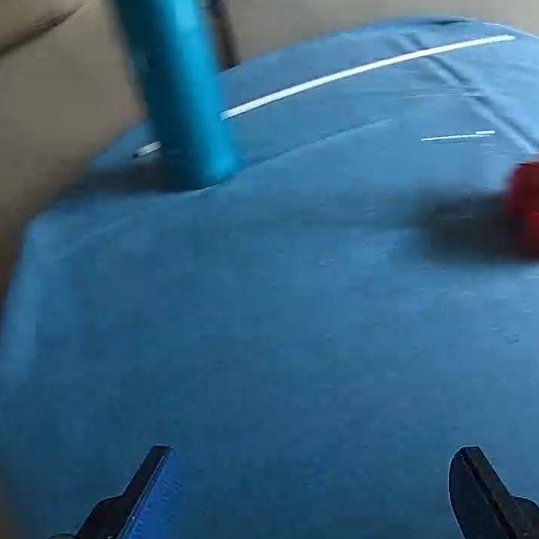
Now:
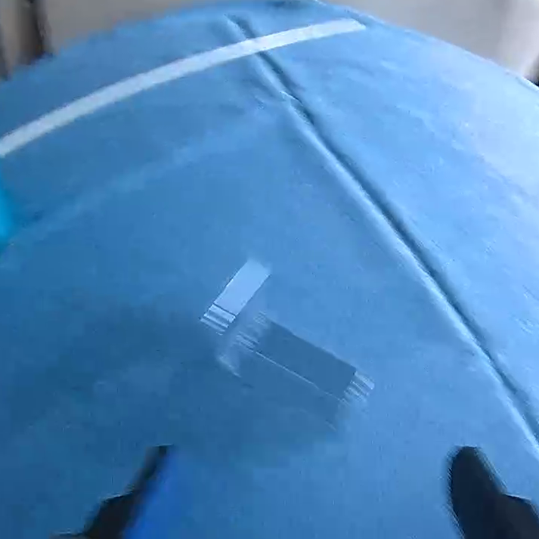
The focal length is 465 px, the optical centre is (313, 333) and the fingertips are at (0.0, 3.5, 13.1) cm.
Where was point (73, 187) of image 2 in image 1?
[284, 144]
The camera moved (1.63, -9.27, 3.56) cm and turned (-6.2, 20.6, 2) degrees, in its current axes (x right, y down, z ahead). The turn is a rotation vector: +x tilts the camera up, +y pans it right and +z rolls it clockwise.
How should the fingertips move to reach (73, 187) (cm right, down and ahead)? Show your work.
Same point in image 1: (284, 144)
Lens distortion: large, but it mostly cancels out here
Without the rotation = (284, 144) rotated by (6.2, -20.6, -2) degrees = (88, 64)
Parallax in y = 64 − 187 = -123 px
Pixels from centre = 64 − 333 = -269 px
Depth = (focal length × move down − pixels from centre × move ahead) / parallax = (465 × (-9.27) − (-269) × 3.56) / (-123) = (-4310.55 − (-957.64)) / (-123) = -3352.91 / (-123) = 27.3 cm
Right of the camera ≈ -16.2 cm
Down from the camera ≈ -9.8 cm
Offset = (right, down, depth) − fingertips = (-16.2, -9.8, 27.3) − (0.0, 3.5, 13.1) = (-16.2, -13.3, 14.2) cm
Between the fingers? no
